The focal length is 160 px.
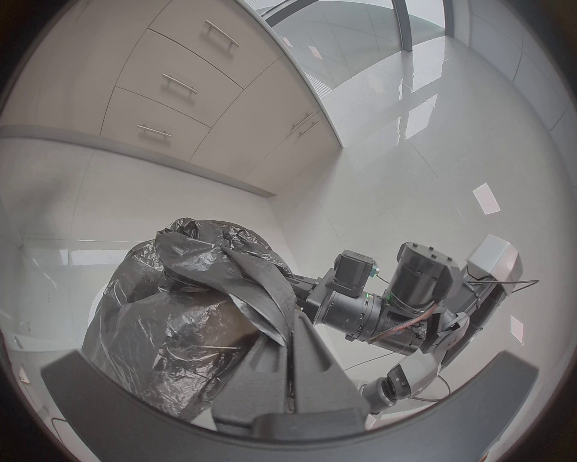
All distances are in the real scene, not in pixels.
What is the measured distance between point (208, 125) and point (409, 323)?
34.13 inches

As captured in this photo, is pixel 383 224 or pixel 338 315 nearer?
pixel 338 315

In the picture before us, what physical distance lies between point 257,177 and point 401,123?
112.4 centimetres

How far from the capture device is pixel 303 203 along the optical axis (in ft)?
3.998

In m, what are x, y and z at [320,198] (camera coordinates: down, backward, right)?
(-0.253, -1.146, 0.243)

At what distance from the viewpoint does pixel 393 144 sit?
862 mm

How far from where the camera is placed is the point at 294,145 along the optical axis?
0.893 metres

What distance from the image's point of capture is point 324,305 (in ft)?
0.516

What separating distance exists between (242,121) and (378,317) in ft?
2.736

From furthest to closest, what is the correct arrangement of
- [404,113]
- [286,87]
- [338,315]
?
1. [404,113]
2. [286,87]
3. [338,315]

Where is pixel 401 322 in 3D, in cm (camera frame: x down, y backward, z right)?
(10.4, -13.7, 13.0)

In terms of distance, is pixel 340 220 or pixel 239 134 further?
pixel 340 220

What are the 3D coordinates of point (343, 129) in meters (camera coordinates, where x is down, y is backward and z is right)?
(-0.803, -1.050, 0.436)

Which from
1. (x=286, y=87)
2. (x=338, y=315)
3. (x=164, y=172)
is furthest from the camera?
(x=164, y=172)

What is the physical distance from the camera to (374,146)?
3.068 feet

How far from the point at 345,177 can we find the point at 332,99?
77.9 cm

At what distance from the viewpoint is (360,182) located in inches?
39.02

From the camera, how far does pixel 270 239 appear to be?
112.8 cm

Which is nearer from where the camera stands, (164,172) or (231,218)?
(164,172)

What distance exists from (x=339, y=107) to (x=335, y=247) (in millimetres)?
1170

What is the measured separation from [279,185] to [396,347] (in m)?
1.224

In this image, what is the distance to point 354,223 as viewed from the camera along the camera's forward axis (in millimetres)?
1010

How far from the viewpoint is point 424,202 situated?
0.770 m
